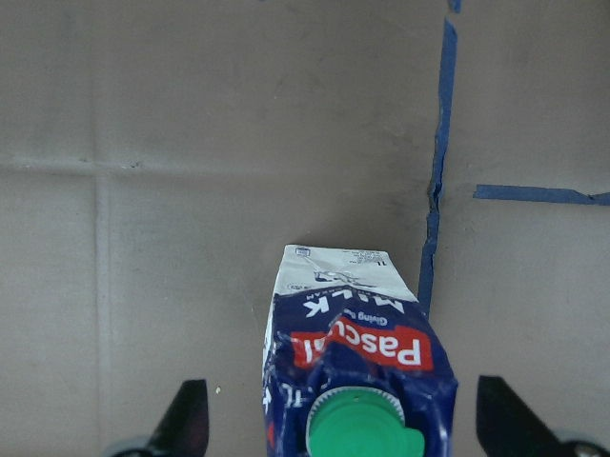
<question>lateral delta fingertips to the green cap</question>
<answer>Right by 0.1 inches</answer>
